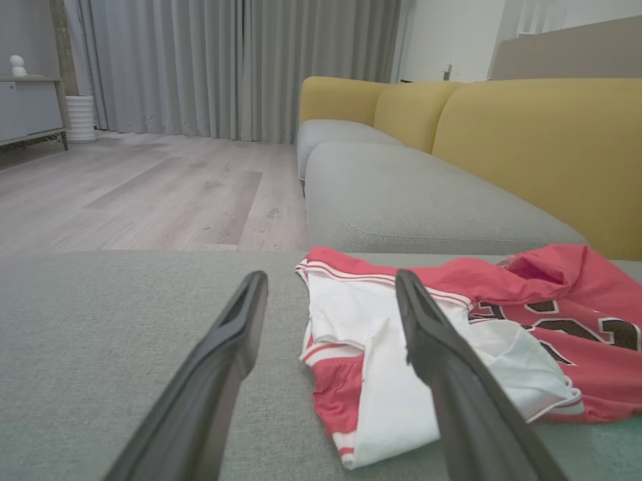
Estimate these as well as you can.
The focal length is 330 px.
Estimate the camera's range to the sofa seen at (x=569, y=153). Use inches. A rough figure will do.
31

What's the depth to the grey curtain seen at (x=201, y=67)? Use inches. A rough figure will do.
125

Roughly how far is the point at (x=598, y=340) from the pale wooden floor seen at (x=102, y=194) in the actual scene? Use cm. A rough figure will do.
193

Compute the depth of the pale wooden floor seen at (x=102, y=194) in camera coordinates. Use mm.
1636

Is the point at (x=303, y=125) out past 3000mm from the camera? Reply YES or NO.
NO

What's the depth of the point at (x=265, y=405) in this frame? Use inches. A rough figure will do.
8

